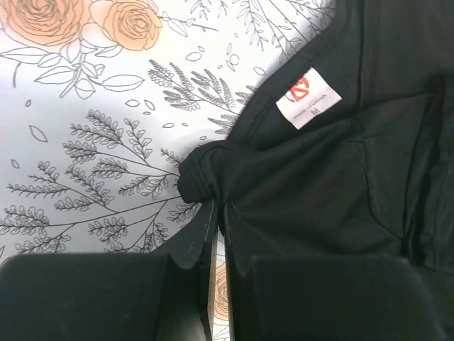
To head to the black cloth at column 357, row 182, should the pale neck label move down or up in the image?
down
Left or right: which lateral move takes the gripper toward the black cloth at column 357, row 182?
right
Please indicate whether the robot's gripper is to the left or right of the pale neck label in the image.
left
